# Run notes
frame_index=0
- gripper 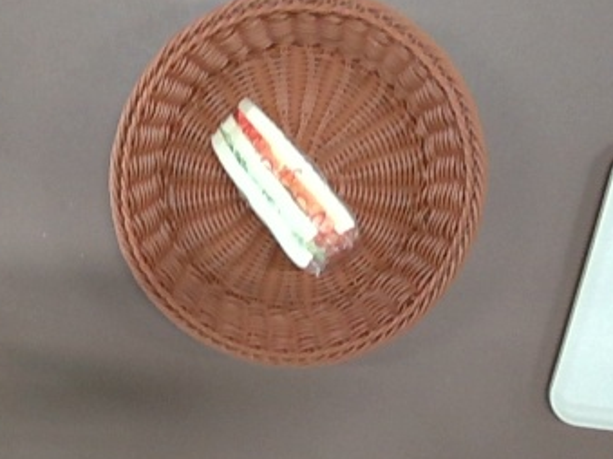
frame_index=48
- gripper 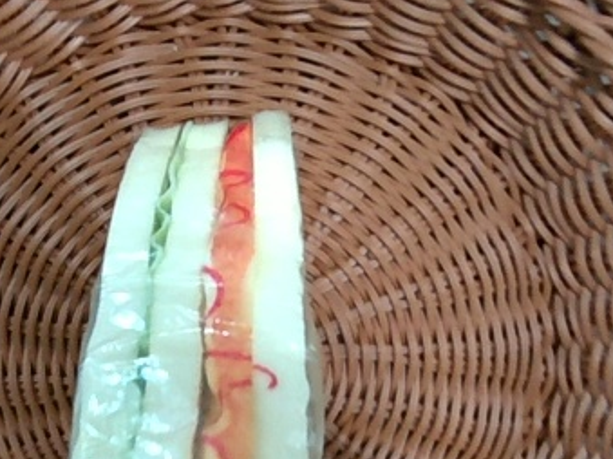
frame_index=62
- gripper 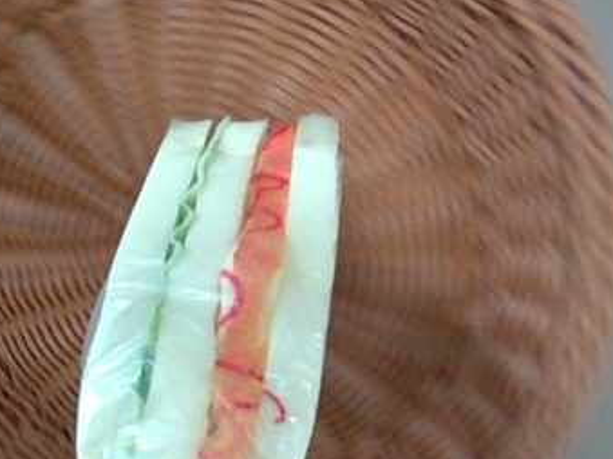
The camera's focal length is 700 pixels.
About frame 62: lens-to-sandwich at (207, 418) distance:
128 mm
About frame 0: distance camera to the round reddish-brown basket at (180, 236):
598 mm
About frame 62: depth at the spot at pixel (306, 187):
167 mm
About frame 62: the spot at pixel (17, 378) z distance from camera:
299 mm
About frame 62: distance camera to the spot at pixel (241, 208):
161 mm
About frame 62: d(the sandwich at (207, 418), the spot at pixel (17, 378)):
206 mm
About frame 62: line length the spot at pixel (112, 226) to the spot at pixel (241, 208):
138 mm
